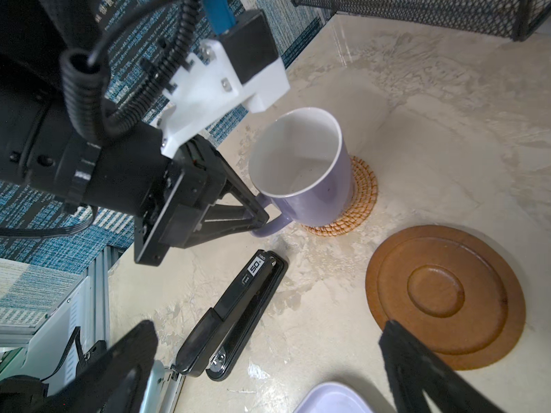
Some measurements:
Tell me the distance from the viewpoint to point x=315, y=312. (Unit: millimeters) No need to be exact.
=> 254
Tell me the distance from the viewpoint to the tan rattan coaster near x=357, y=207. (Unit: millimeters) No need to be exact.
=> 272
Tell me the distance from the viewpoint to the tabletop near x=478, y=143. (Unit: millimeters) No need to be exact.
=> 240
Tell me the distance from the viewpoint to point x=374, y=193. (Unit: millimeters) No need to be exact.
=> 270
Tell me the distance from the viewpoint to point x=38, y=131. (Unit: millimeters) No need to be exact.
=> 99
Tell me the distance from the viewpoint to point x=347, y=378. (Unit: millimeters) No need to be exact.
=> 218
How far does the camera sit from point x=347, y=351, in millimeters? No need to be exact.
=> 226
the depth at point x=33, y=158, in millimeters? No need to be exact.
=> 100
